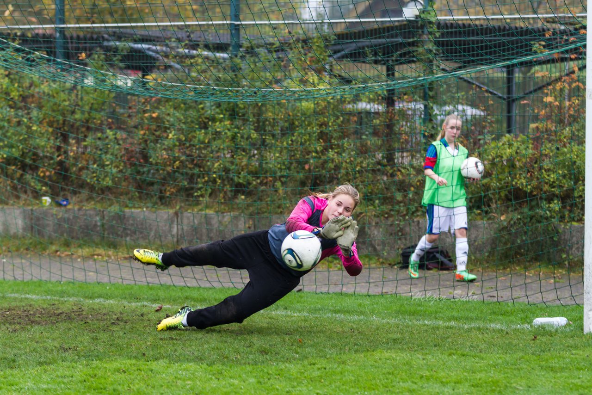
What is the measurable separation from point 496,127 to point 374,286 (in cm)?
419

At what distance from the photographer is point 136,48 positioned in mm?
16641

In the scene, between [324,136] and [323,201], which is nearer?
[323,201]

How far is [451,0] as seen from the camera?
18.5 metres

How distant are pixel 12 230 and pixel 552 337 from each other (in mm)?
10814

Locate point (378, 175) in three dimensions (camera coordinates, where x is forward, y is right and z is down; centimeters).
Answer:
(1658, 105, -29)

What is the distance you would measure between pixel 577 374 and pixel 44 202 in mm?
12229

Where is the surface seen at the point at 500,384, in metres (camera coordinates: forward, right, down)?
(6.52, 1.03, 0.94)

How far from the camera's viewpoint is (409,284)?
13344mm

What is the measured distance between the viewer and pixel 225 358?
7.75 meters

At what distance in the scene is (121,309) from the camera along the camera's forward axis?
10.8 metres

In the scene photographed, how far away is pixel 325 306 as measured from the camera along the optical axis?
11.0 m

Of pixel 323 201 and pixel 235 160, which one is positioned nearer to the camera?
pixel 323 201

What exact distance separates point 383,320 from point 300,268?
1.89m

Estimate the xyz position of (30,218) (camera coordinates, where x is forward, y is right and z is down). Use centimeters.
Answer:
(1783, -364, 29)

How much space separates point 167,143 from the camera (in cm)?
1783

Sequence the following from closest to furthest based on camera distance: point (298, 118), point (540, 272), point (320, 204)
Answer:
point (320, 204)
point (540, 272)
point (298, 118)

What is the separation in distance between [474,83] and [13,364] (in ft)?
31.3

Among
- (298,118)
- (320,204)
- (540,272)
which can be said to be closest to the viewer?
(320,204)

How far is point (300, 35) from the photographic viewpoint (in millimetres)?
16422

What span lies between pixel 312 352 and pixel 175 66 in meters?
9.53

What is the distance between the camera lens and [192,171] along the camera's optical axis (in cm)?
1565

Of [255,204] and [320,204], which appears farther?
[255,204]
